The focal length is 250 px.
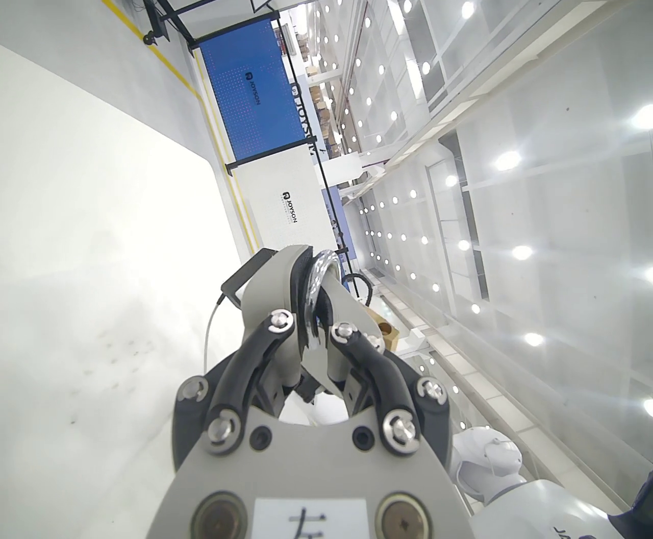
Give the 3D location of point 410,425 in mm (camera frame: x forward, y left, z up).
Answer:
(61, -24, -40)

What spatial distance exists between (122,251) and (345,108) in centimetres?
736.9

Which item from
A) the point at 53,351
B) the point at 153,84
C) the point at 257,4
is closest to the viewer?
the point at 53,351

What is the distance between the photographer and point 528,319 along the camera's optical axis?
3727 mm

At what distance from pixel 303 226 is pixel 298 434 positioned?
3.174 metres

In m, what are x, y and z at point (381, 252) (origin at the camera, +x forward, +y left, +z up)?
(7.085, -1.885, 0.522)

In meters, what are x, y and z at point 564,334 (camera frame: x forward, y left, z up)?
(3.227, -3.514, -0.912)

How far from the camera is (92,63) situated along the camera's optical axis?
3.649ft

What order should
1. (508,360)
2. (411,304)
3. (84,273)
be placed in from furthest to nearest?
(411,304), (508,360), (84,273)

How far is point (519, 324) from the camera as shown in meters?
3.939

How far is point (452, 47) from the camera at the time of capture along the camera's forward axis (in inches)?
127.44

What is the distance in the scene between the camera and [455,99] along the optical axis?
3.270 m

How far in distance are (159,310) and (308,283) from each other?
1.019 ft

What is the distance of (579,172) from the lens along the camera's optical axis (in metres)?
2.484

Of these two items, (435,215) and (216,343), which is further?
(435,215)

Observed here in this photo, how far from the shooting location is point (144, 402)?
26.9 cm

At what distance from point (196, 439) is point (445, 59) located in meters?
5.036

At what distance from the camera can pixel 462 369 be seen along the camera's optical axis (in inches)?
202.21

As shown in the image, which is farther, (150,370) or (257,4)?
(257,4)

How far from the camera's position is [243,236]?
3.019 metres

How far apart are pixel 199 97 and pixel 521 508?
3.644 m

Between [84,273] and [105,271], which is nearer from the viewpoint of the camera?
[84,273]

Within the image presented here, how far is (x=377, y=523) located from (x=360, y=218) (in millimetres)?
7084
